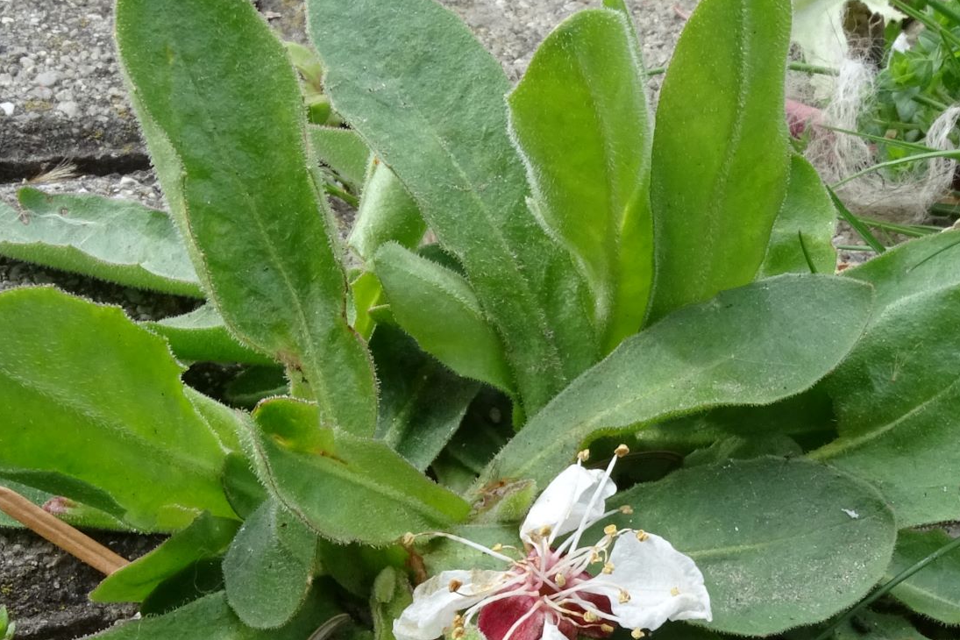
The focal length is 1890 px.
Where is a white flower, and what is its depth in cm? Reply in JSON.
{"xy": [564, 590], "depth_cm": 22.4}
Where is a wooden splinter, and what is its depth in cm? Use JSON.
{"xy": [53, 530], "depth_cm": 24.6}
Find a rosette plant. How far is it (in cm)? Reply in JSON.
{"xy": [493, 515], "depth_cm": 24.0}
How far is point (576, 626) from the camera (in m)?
0.225
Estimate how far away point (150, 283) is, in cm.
28.0
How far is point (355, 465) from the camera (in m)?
0.222
